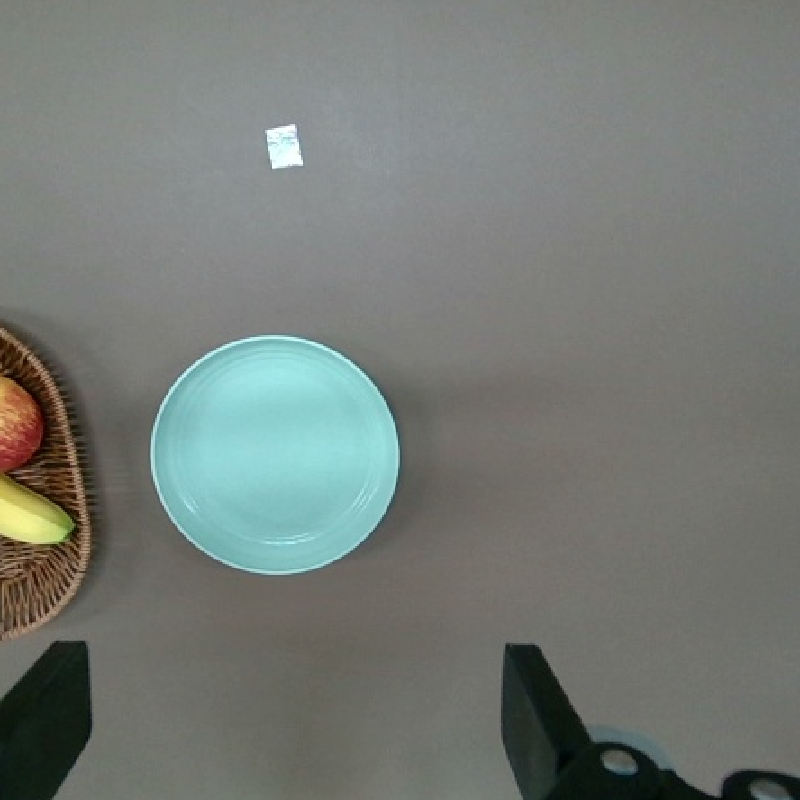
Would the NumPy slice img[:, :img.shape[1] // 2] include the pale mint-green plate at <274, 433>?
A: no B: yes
B
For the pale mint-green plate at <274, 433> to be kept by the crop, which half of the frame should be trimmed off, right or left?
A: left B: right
B
